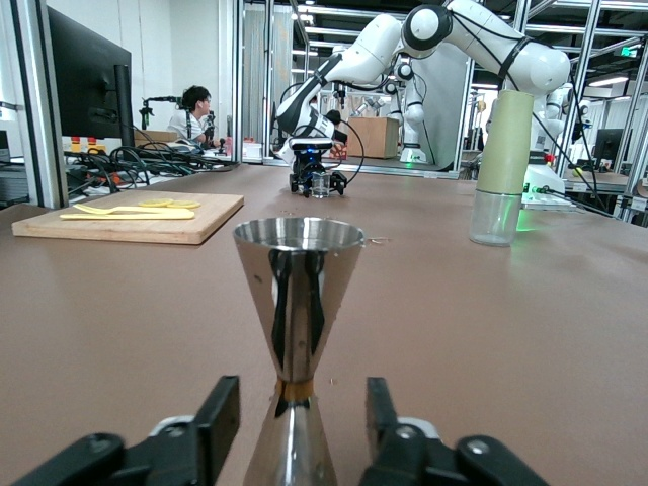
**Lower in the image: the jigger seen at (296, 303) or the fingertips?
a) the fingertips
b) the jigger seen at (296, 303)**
a

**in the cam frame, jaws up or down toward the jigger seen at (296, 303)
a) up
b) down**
a

